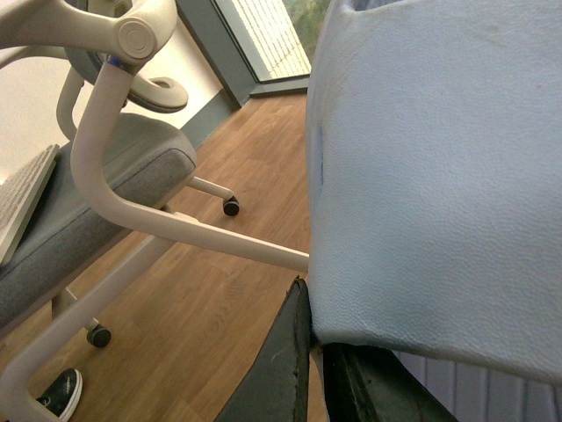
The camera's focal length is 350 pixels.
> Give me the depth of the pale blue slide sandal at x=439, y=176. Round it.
0.06 m
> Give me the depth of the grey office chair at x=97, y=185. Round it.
0.40 m
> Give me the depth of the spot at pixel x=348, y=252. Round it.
0.07 m
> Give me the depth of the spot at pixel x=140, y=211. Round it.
0.44 m
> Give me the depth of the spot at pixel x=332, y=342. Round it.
0.07 m
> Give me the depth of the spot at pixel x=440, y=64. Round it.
0.07 m
